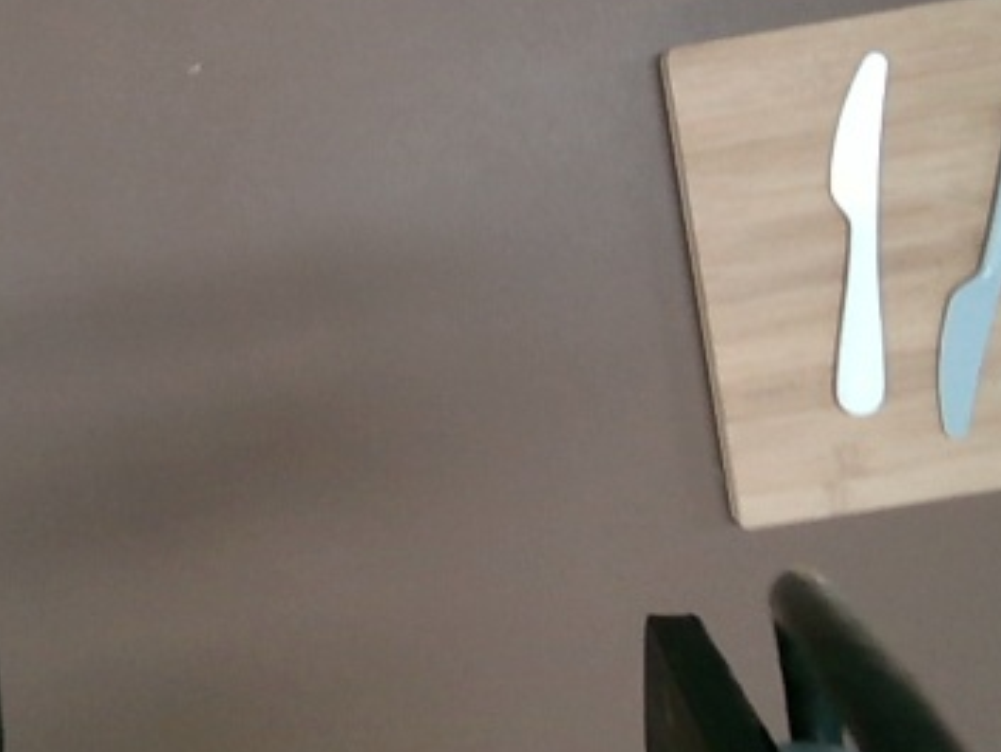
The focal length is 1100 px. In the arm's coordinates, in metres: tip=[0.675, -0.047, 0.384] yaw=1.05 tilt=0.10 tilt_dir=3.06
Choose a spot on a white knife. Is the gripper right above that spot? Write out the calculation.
White knife: at (860, 117)
Going straight down, the gripper lands at: (397, 333)
Error right in the image: about 0.224 m
Error up in the image: about 0.104 m
Image right, in the arm's axes = (cos(yaw), sin(yaw)) = (cos(1.05), sin(1.05)) = (0.498, 0.867)
Image up, in the arm's axes = (-sin(yaw), cos(yaw)) = (-0.867, 0.498)
Move = error right * image right + error up * image up = 0.224 * (0.498, 0.867) + 0.104 * (-0.867, 0.498) = (0.021, 0.246) m
Goal = tip + move = (0.675, -0.047) + (0.021, 0.246) = (0.696, 0.199) m
Length of the move = sqrt(0.021^2 + 0.246^2) = 0.247 m
Lined up (within 0.02 m)? 0.247 >= 0.02, so no
